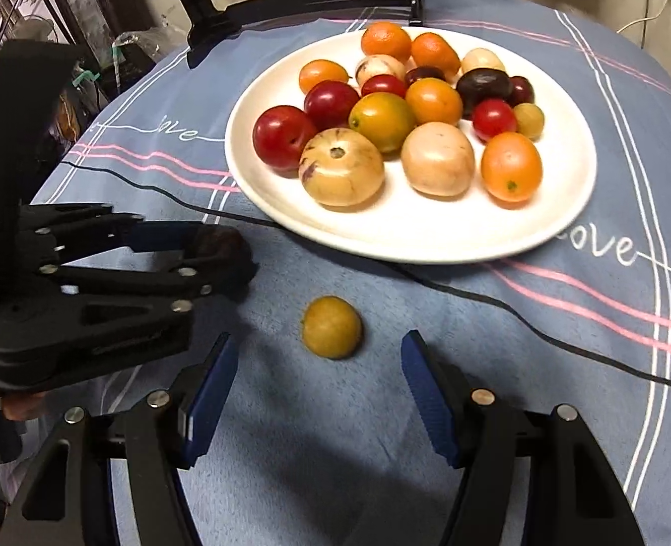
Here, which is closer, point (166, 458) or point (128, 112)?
point (166, 458)

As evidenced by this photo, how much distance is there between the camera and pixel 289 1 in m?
0.312

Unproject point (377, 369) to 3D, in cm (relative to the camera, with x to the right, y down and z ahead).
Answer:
(1.9, 4.4, 13.7)

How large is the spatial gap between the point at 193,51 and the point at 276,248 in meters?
0.416

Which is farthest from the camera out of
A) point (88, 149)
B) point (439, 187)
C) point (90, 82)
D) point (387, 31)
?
point (90, 82)

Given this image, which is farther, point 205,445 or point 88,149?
point 88,149

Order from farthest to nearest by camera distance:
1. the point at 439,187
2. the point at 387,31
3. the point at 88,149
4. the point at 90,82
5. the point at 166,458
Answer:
the point at 90,82, the point at 88,149, the point at 387,31, the point at 439,187, the point at 166,458

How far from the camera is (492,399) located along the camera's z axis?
0.246ft

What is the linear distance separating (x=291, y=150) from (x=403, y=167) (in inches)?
2.53

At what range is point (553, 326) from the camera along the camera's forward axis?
0.123 m

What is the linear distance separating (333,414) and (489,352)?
7.6 cm

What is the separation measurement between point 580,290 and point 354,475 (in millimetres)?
144

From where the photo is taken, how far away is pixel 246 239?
0.181 m

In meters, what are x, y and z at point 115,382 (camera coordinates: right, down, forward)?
(-0.141, 0.073, 0.154)

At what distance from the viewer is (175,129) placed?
0.857ft

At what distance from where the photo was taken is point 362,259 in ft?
0.528

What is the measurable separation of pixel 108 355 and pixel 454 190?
0.554 feet

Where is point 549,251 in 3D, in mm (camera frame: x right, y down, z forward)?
(118, -10, 140)

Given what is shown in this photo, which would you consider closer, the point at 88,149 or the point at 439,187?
the point at 439,187

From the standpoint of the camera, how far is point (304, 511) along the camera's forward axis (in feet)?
0.361

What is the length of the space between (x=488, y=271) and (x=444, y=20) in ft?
1.162

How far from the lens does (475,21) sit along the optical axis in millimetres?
263

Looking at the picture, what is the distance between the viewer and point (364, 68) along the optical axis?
19.6cm
